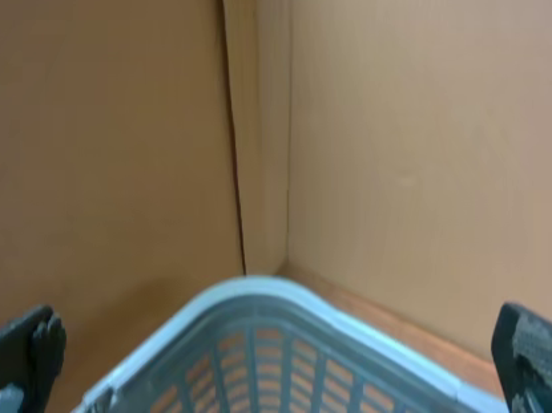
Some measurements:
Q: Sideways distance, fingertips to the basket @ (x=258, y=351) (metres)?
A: 0.018m left.
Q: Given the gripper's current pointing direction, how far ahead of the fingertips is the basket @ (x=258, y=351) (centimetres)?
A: 21.1cm.
